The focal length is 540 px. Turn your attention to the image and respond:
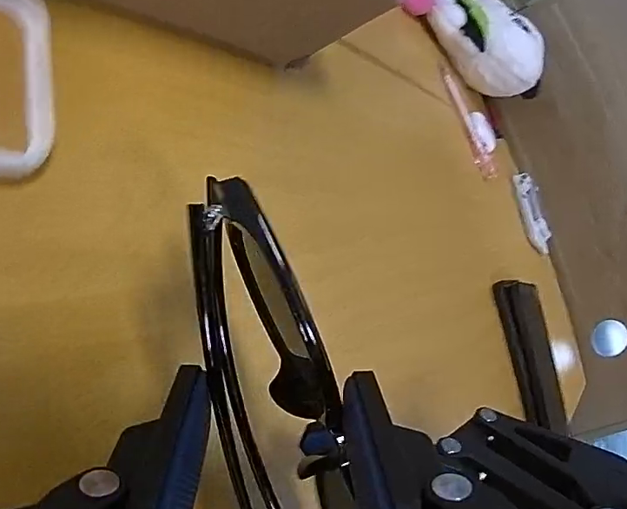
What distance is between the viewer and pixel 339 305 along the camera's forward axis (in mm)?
256

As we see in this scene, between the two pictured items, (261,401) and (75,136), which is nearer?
(75,136)

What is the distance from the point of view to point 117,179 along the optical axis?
0.173 m

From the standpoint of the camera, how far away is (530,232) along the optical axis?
665mm

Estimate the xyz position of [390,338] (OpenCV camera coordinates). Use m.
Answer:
(0.042, 0.045, 0.286)

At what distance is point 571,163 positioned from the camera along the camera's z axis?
0.743 meters

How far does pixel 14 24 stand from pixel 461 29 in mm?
587

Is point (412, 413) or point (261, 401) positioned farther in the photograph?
point (412, 413)

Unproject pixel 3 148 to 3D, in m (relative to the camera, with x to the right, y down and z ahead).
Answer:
(-0.093, -0.032, 0.139)

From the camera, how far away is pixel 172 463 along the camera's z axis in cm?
8.6

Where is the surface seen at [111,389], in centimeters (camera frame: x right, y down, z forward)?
(-5.8, 4.0, 14.4)

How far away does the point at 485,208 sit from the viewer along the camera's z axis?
0.536 m

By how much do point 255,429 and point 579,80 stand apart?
2.518 ft

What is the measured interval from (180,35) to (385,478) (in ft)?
0.692

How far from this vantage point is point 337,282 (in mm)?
261

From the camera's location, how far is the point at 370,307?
279mm

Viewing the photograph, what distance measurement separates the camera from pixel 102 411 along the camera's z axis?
139 mm

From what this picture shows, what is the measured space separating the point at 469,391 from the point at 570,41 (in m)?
0.643

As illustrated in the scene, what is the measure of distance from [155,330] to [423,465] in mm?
103

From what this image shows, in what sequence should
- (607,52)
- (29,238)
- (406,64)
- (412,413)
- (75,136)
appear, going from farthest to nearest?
1. (607,52)
2. (406,64)
3. (412,413)
4. (75,136)
5. (29,238)

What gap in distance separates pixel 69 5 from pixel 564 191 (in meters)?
0.749

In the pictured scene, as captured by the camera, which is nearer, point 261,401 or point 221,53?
point 261,401

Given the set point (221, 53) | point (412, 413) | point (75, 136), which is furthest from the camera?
point (412, 413)
